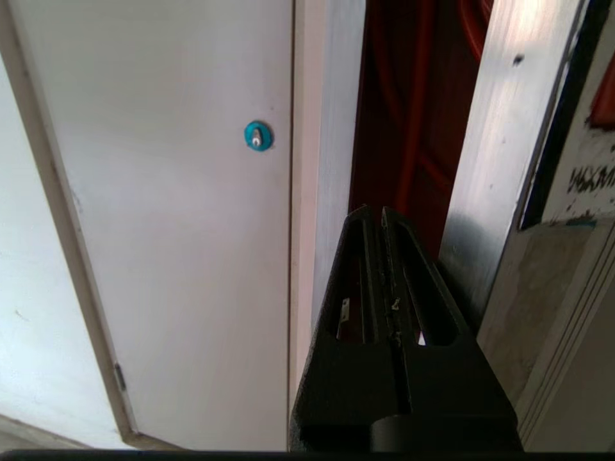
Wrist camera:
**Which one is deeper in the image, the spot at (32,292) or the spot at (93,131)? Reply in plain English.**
Of the pair the spot at (93,131) and the spot at (32,292), the one farther out is the spot at (32,292).

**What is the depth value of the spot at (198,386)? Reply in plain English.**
The range from the camera to the spot at (198,386) is 1095 millimeters.

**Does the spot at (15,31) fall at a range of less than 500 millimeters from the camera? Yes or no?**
no

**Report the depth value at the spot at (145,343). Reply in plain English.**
Measured from the camera, the spot at (145,343) is 1081 millimeters away.

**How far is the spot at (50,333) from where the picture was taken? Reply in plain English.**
In this image, the depth of the spot at (50,333) is roughly 1153 millimeters.

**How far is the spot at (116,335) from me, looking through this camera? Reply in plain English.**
The spot at (116,335) is at a depth of 1110 millimeters.

